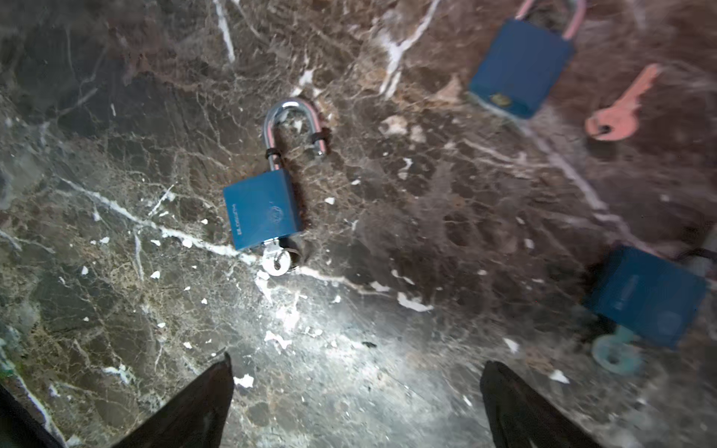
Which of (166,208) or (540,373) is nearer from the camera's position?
(540,373)

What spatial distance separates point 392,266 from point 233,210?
0.347 feet

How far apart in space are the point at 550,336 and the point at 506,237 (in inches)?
2.21

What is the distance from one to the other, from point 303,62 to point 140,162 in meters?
0.14

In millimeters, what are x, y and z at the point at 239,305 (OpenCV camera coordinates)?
(-81, 48, 176)

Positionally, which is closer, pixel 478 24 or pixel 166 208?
pixel 478 24

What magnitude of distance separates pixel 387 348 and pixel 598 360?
0.11 m

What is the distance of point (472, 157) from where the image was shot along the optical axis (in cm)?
14.7

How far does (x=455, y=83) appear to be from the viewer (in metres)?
0.15

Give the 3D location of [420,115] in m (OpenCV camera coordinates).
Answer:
(0.039, -0.066, 0.153)

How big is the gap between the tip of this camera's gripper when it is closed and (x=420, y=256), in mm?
80

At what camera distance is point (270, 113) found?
16.4 centimetres

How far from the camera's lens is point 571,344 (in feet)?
0.45

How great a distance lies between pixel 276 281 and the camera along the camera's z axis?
0.17 m

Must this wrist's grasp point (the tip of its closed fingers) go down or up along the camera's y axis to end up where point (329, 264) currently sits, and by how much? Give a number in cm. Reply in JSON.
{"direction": "up", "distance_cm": 3.0}

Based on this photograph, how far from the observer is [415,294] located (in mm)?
153

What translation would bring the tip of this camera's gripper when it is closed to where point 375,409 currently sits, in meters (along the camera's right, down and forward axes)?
(0.013, 0.053, 0.064)

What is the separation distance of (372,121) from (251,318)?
0.15m

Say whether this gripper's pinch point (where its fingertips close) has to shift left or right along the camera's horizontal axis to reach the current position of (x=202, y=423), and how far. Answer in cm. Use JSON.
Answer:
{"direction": "left", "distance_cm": 4.7}

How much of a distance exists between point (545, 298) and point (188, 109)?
0.858 ft

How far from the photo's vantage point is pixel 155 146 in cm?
19.0

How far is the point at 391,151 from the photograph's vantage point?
0.16m

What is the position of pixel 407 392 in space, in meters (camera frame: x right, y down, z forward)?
(0.032, 0.092, 0.154)

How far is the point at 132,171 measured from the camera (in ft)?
0.64
